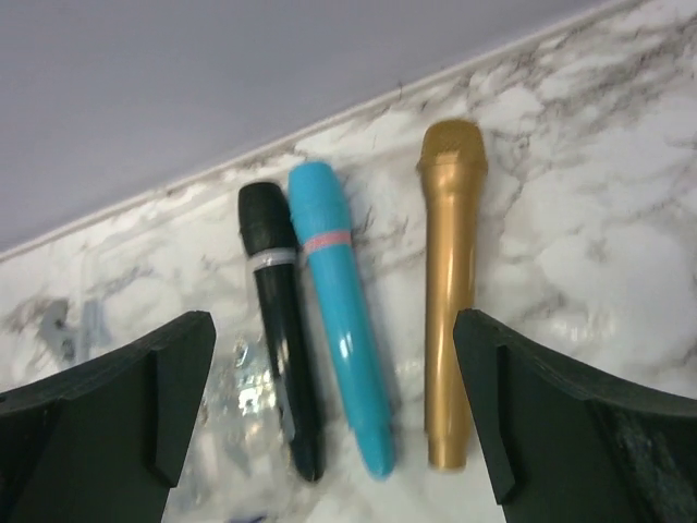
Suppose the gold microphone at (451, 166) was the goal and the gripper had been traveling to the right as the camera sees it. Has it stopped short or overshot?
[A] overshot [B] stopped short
[B] stopped short

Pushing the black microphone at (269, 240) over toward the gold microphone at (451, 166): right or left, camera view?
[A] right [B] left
[A] right

